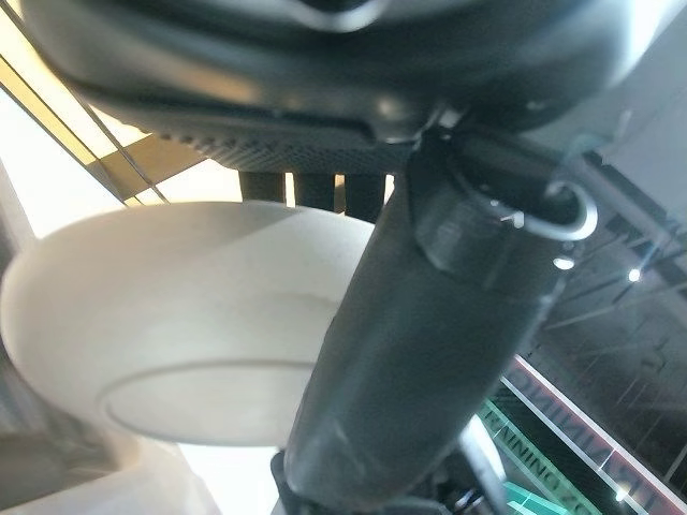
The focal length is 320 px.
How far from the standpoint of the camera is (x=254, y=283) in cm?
9.9

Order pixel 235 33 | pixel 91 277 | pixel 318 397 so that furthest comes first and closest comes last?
pixel 91 277 → pixel 318 397 → pixel 235 33

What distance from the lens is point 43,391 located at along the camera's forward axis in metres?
0.127

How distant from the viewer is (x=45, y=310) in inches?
4.25

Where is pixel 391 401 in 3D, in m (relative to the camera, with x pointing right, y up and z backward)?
(0.006, -0.026, -0.064)

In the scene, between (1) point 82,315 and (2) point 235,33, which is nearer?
(2) point 235,33

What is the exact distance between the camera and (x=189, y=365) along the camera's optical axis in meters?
0.111

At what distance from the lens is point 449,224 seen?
4.7 cm

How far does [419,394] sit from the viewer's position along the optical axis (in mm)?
62

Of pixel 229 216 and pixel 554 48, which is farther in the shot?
pixel 229 216

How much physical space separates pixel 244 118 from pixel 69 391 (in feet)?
0.445

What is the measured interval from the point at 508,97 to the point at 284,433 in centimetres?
18.3

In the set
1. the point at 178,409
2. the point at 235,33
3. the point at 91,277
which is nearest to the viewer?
the point at 235,33

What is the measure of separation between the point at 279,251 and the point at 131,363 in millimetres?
68

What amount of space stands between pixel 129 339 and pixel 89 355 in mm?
18

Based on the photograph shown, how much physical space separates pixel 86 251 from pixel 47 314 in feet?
0.087

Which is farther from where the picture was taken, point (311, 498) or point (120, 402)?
point (120, 402)

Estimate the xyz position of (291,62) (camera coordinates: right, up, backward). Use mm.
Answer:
(-9, 27, -43)

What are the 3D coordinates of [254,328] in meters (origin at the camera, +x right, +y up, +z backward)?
(-0.034, -0.019, -0.108)

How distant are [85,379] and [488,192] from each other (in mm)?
147

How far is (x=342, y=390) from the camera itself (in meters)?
0.067

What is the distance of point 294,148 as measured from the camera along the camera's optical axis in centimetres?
6.5

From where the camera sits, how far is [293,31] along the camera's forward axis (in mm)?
40
